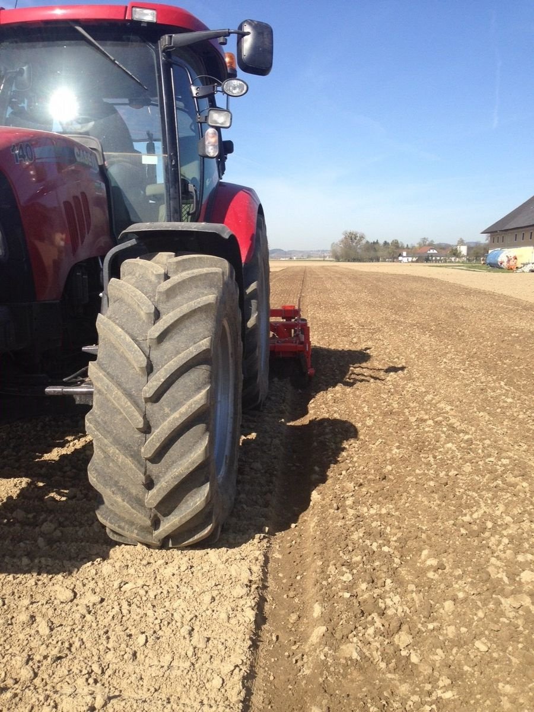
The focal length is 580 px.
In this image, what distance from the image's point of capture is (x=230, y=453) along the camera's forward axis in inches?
110

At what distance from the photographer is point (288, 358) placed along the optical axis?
5.88m

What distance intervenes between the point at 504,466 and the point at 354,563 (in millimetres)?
1419

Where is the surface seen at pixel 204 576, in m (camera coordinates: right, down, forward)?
(-0.25, 0.89, 2.33)

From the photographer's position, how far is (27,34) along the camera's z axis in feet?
10.0

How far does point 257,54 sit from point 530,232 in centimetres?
5893

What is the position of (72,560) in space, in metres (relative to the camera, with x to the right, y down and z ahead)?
(-0.81, 0.85, 2.40)

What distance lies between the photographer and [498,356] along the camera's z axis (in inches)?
268

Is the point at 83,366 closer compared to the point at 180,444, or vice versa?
the point at 180,444

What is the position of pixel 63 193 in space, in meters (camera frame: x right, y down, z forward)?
(-0.92, -0.73, 2.60)

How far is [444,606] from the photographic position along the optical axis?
7.13ft

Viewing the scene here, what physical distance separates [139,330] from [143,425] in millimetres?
364

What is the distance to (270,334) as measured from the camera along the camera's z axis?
22.5 feet

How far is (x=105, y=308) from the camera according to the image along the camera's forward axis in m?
2.55

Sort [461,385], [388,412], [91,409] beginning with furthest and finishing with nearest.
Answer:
1. [461,385]
2. [388,412]
3. [91,409]

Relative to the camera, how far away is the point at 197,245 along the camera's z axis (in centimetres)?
280

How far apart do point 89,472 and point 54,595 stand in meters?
0.48

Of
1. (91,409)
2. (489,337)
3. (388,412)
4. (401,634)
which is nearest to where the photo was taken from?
(401,634)

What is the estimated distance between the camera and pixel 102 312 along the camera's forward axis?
2.60 meters

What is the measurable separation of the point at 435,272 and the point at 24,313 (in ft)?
123

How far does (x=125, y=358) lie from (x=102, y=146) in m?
1.56

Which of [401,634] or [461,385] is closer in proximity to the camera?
[401,634]
